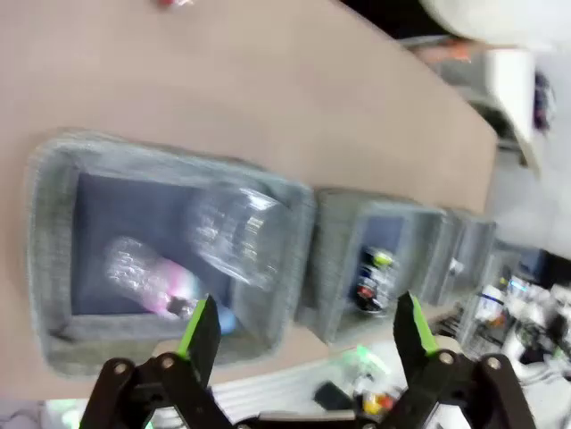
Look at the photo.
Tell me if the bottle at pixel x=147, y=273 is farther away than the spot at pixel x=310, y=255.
nope

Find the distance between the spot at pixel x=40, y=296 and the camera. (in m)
Roughly 0.260 meters.

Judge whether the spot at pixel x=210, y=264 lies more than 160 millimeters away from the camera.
yep

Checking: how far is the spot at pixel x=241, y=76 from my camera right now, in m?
That's 0.357 meters.

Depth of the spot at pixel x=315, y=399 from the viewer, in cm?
Approximately 86.5 centimeters.

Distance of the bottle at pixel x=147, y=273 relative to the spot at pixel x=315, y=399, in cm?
They're about 77.6 centimeters apart.

